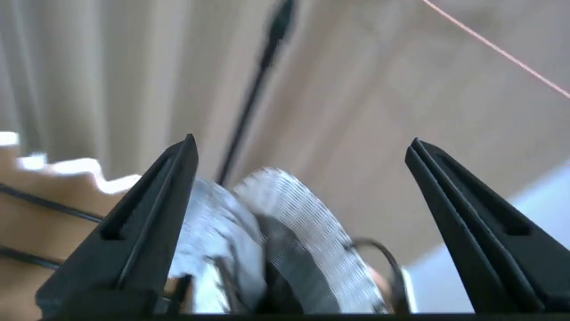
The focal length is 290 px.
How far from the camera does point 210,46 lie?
2.190ft

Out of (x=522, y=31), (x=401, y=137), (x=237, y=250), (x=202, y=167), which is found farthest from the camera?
(x=202, y=167)

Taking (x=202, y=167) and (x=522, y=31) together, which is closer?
(x=522, y=31)

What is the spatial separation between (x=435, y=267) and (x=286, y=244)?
23.30 inches

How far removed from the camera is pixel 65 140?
908 millimetres

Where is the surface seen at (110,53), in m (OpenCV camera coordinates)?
(-0.419, -0.256, 0.684)

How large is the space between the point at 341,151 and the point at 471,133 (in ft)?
1.07

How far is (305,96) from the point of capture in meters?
0.71

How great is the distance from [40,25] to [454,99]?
0.99m

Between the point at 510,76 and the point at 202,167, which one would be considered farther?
the point at 202,167

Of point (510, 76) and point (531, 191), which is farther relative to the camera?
point (531, 191)

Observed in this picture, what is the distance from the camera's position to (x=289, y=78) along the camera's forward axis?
0.66 m

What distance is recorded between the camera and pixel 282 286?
82.8 centimetres

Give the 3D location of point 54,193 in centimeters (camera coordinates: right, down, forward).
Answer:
(-73.9, 11.1, 90.7)

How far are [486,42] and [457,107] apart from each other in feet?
0.52

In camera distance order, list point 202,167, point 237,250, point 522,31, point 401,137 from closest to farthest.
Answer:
point 237,250, point 522,31, point 401,137, point 202,167

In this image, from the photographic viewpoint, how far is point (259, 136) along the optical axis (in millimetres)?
782

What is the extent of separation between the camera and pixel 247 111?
470mm

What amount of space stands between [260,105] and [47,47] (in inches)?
21.66

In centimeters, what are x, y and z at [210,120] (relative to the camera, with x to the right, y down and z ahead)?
(-21.6, -11.2, 83.4)

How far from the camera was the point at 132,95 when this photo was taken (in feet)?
2.60

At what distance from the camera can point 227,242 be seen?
42.3 centimetres

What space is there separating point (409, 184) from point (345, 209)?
0.712 feet
